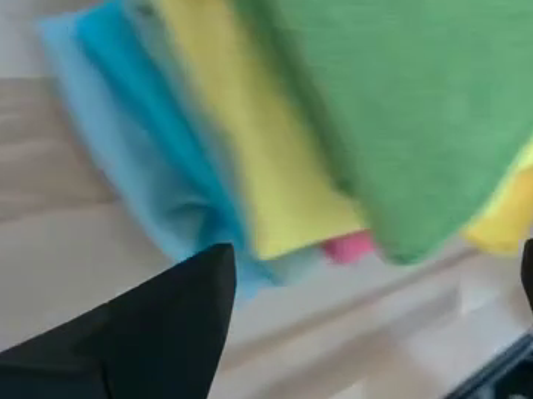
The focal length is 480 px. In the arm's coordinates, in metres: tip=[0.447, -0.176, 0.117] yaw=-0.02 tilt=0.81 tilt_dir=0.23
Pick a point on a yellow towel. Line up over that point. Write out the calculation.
Yellow towel: at (304, 213)
Where the gripper would land: (279, 234)
Gap right in the image ≈ 0.007 m
Gap up in the image ≈ 0.005 m
Image right, in the arm's axes = (cos(yaw), sin(yaw)) = (cos(-0.02), sin(-0.02)) = (1.000, -0.020)
Image up, in the arm's axes = (-sin(yaw), cos(yaw)) = (0.020, 1.000)
Move = gap right × image right + gap up × image up = 0.007 × (1.000, -0.020) + 0.005 × (0.020, 1.000) = (0.007, 0.005) m
New position = tip + move = (0.447, -0.176) + (0.007, 0.005) = (0.454, -0.171) m
Length of the move = √(0.007² + 0.005²) = 0.009 m
Already lined up (within 0.02 m)? 0.009 < 0.02, so yes
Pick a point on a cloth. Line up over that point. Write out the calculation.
Cloth: at (172, 212)
Where the gripper would land: (279, 234)
Gap right in the image ≈ 0.001 m
Gap up in the image ≈ -0.004 m
Image right, in the arm's axes = (cos(yaw), sin(yaw)) = (cos(-0.02), sin(-0.02)) = (1.000, -0.020)
Image up, in the arm's axes = (-sin(yaw), cos(yaw)) = (0.020, 1.000)
Move = gap right × image right + gap up × image up = 0.001 × (1.000, -0.020) + (-0.004) × (0.020, 1.000) = (0.001, -0.004) m
New position = tip + move = (0.447, -0.176) + (0.001, -0.004) = (0.448, -0.180) m
Length of the move = √(0.001² + (-0.004)²) = 0.004 m
Already lined up (within 0.02 m)? 0.004 < 0.02, so yes
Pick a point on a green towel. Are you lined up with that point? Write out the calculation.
Green towel: at (415, 9)
Where the gripper would land: (279, 234)
Gap right in the image ≈ 0.029 m
Gap up in the image ≈ 0.061 m
Image right, in the arm's axes = (cos(yaw), sin(yaw)) = (cos(-0.02), sin(-0.02)) = (1.000, -0.020)
Image up, in the arm's axes = (-sin(yaw), cos(yaw)) = (0.020, 1.000)
Move = gap right × image right + gap up × image up = 0.029 × (1.000, -0.020) + 0.061 × (0.020, 1.000) = (0.030, 0.060) m
New position = tip + move = (0.447, -0.176) + (0.030, 0.060) = (0.477, -0.116) m
Length of the move = √(0.030² + 0.060²) = 0.067 m
Lined up (within 0.02 m)? 0.067 ≥ 0.02, so no
